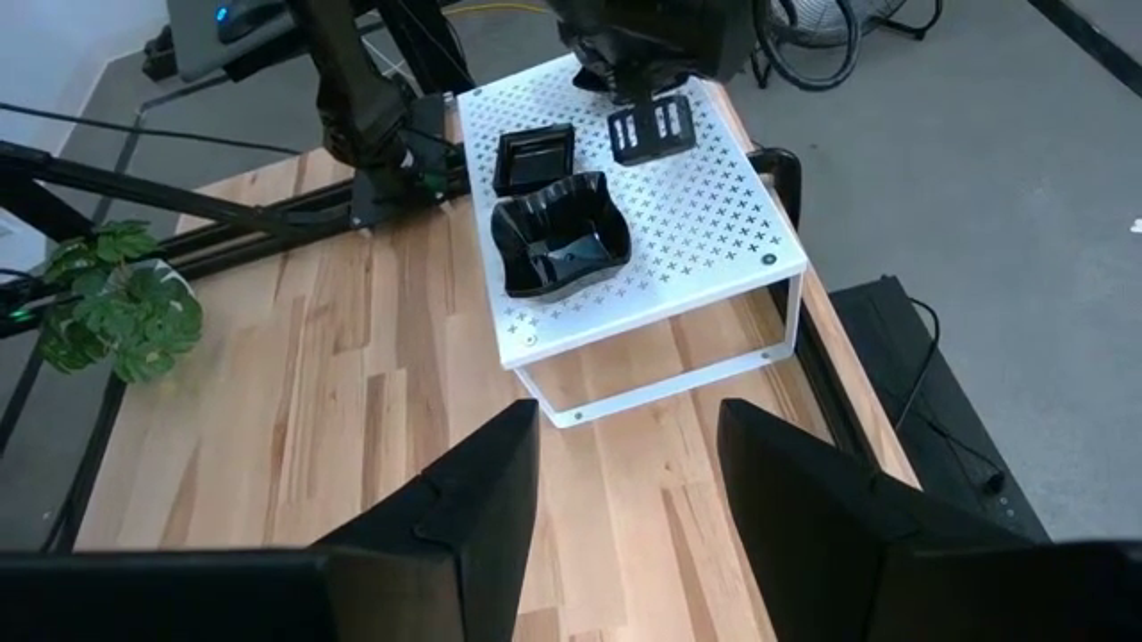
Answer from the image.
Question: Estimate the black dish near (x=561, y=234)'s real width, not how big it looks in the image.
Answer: 86 mm

